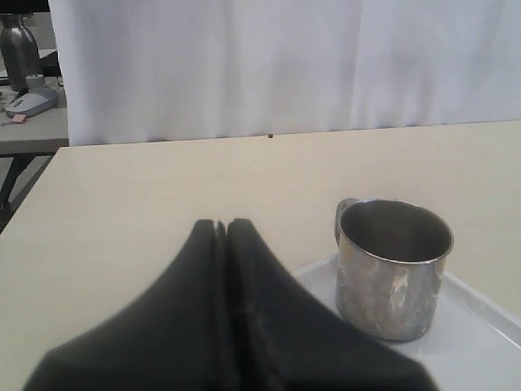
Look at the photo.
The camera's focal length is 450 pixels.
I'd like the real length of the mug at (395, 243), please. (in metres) That's around 0.11 metres.
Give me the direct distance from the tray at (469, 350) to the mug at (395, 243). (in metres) They're about 0.09 metres apart.
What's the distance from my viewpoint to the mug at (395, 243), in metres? Somewhere near 0.38 metres.
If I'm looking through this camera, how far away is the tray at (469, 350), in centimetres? Its depth is about 34 centimetres.
